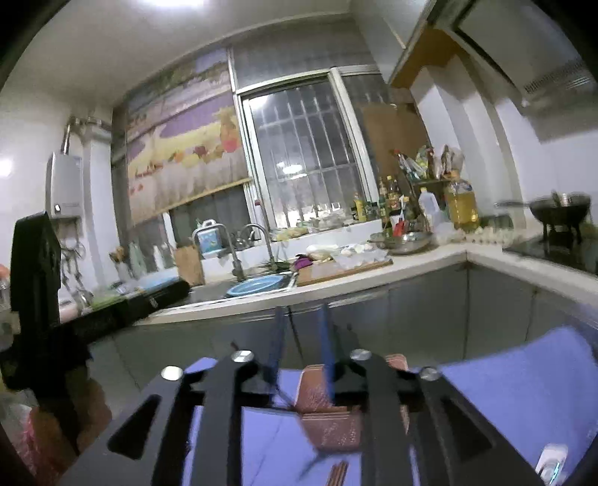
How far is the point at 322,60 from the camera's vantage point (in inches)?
48.75

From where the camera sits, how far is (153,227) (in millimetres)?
1399

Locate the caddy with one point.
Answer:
[329, 407]

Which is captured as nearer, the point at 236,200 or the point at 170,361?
the point at 170,361

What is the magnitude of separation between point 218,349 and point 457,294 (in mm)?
1018

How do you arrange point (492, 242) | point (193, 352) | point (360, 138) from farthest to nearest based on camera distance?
point (360, 138), point (193, 352), point (492, 242)

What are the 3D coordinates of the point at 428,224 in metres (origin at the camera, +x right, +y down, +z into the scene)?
(0.632, -0.159, 1.007)

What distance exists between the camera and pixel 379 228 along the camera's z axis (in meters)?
1.238

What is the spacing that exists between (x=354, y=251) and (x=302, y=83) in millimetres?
1323

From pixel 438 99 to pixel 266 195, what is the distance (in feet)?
4.003

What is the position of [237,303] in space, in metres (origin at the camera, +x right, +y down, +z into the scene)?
(-0.236, 0.178, 0.832)

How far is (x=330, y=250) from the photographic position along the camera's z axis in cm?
118.9

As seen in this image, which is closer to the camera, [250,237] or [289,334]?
[289,334]

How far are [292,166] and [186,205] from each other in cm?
76.6

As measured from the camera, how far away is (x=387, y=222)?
121.5 centimetres

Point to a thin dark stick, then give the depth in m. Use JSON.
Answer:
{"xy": [293, 326], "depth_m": 0.829}

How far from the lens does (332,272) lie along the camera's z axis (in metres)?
0.900

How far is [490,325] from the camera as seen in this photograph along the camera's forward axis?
1.983 feet

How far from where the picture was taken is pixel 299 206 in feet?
4.806
